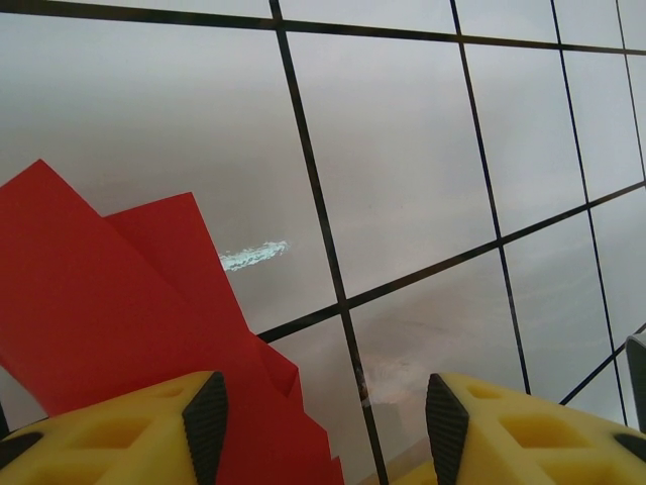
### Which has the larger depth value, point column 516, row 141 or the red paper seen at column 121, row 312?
Point column 516, row 141

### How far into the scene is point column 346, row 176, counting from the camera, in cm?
14.8 cm

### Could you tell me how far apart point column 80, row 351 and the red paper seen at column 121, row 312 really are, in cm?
1.2 cm

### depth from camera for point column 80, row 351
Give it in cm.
9.4 cm

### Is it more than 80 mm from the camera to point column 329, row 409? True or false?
True

